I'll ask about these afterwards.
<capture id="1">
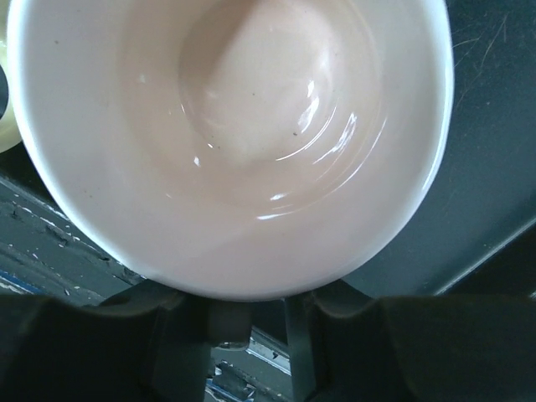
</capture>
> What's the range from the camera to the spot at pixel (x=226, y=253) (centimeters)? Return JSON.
{"answer_cm": 9.6}
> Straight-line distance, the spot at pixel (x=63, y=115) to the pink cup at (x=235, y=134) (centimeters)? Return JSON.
{"answer_cm": 5.9}
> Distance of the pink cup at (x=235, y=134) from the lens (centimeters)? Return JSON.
{"answer_cm": 12.7}
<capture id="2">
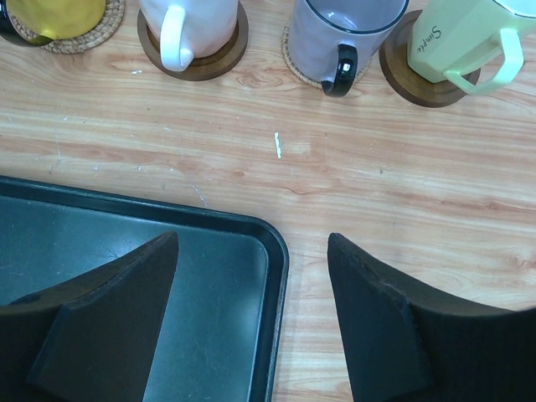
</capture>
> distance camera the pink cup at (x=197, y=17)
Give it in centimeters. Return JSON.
{"answer_cm": 25.4}
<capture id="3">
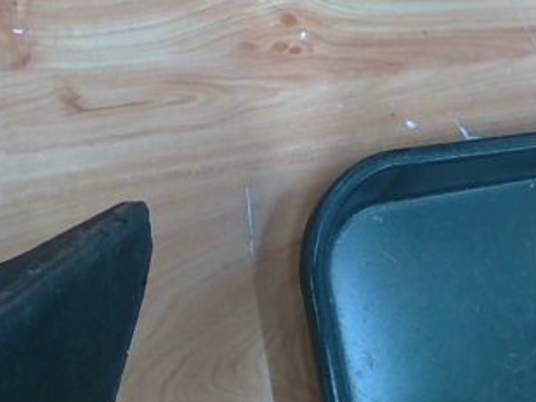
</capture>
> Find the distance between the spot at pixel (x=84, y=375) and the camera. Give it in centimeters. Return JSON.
{"answer_cm": 12.1}
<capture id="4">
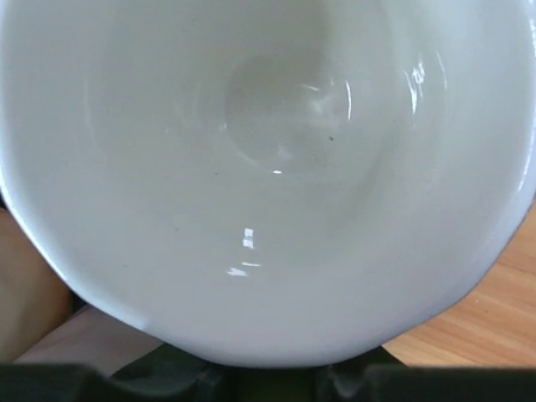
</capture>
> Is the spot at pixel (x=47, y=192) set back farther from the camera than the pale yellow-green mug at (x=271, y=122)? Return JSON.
{"answer": false}
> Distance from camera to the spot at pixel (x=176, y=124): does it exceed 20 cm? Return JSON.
{"answer": false}
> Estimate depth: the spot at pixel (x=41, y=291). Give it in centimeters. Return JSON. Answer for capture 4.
{"answer_cm": 19.7}
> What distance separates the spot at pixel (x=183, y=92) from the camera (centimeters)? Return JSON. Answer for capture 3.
{"answer_cm": 22.3}
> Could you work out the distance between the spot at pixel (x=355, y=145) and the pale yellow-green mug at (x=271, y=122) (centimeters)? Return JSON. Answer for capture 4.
{"answer_cm": 2.1}
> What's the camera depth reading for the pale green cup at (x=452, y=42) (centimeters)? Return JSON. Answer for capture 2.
{"answer_cm": 27.4}
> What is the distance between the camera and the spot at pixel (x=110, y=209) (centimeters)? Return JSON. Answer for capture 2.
{"answer_cm": 28.4}
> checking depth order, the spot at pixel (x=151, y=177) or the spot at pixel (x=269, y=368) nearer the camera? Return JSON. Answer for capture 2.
{"answer": "spot at pixel (x=269, y=368)"}
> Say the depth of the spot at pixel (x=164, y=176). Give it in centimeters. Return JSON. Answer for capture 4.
{"answer_cm": 9.1}
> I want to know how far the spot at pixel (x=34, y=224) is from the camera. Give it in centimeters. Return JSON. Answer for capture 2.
{"answer_cm": 28.3}
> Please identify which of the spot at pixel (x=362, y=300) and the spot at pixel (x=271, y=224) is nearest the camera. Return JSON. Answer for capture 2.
{"answer": "spot at pixel (x=362, y=300)"}
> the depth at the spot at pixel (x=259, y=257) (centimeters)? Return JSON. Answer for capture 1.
{"answer_cm": 9.5}
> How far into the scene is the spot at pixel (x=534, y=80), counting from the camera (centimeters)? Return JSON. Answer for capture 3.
{"answer_cm": 26.5}
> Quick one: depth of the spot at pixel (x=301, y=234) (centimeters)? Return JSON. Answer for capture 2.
{"answer_cm": 30.8}
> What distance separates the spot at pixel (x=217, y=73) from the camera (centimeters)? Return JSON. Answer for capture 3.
{"answer_cm": 22.7}
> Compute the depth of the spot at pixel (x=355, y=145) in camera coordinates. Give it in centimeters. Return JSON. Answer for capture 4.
{"answer_cm": 10.1}
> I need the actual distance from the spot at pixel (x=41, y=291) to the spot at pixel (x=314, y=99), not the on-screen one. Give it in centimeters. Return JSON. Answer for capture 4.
{"answer_cm": 15.0}
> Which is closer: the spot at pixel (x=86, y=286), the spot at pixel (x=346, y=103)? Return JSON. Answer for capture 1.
{"answer": "spot at pixel (x=346, y=103)"}
